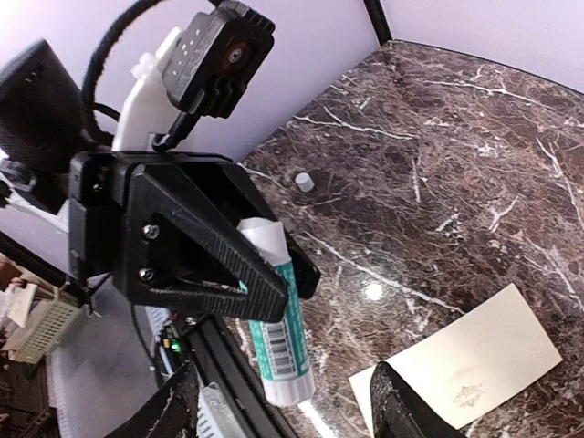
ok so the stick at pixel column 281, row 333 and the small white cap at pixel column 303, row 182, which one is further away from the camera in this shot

The small white cap

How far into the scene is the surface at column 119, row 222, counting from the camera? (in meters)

0.13 m

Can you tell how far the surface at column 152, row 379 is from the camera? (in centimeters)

43 cm

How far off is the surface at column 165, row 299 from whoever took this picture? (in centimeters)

13 cm

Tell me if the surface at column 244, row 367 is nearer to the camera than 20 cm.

No

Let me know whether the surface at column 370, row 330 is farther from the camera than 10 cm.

Yes

